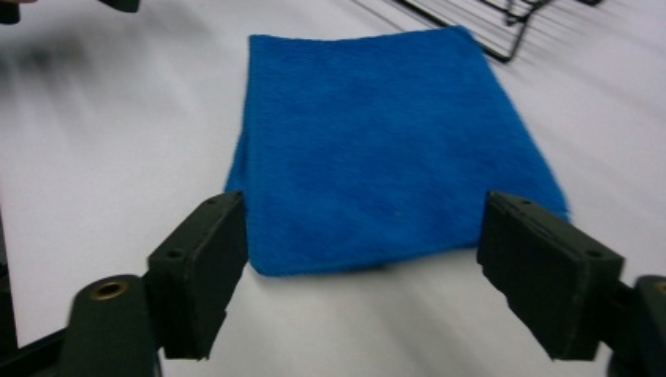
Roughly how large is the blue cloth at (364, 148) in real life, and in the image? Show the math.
True span: about 15.6 cm
Edges: (234, 158), (528, 136)
Span in pixels = sqrt((528 - 234)^2 + (158 - 136)^2) = 295 px
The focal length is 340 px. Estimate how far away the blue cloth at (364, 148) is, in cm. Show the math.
Distance from the camera = focal length * true span / span in pixels = 340 * 15.6 / 295 = 18.0 cm
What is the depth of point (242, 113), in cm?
22.4
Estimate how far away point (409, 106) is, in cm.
19.8
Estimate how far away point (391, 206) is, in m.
0.163
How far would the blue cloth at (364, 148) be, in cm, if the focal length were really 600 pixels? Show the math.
Distance from the camera = focal length * true span / span in pixels = 600 * 15.6 / 295 = 31.7 cm
